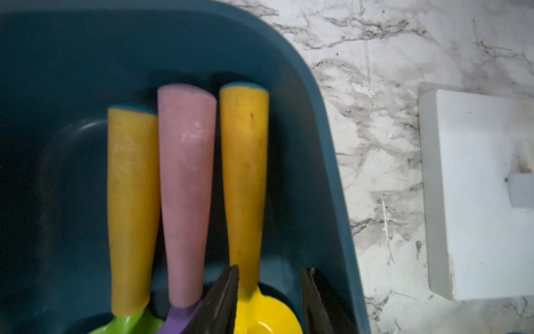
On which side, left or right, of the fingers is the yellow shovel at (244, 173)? Should be left.
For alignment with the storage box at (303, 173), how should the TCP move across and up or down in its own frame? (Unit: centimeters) Aligning the claw with the storage box at (303, 173) in the tool frame takes 1.7 cm to the right and 4.5 cm up.
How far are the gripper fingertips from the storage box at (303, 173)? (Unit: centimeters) About 5.2 cm straight-line.
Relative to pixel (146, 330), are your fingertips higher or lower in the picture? The fingertips are higher in the picture.
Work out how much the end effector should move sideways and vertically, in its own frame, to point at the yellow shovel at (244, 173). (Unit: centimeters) Move the gripper 1.3 cm to the left and 4.2 cm up.
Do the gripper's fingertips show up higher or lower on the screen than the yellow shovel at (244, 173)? In the shot, the gripper's fingertips appear lower than the yellow shovel at (244, 173).
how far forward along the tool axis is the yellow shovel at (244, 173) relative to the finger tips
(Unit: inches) About 1.0 in, forward only.
